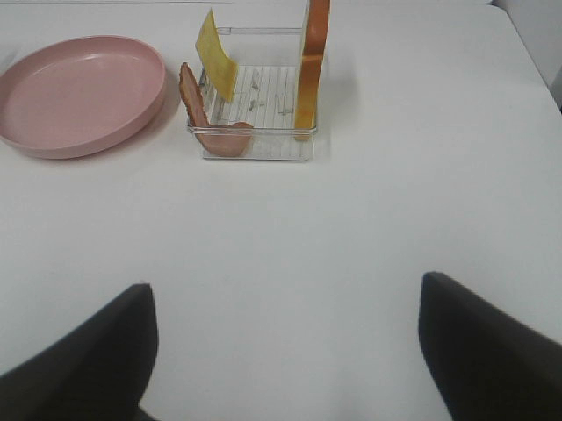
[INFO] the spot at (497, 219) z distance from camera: 0.414 meters
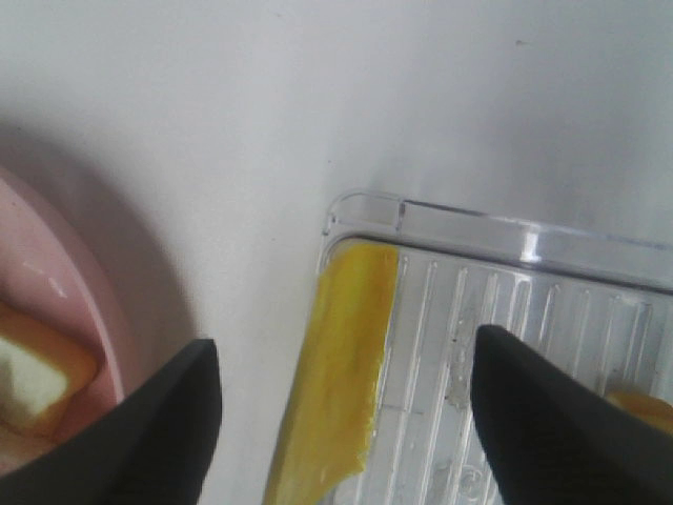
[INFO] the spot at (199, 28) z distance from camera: 0.191 meters
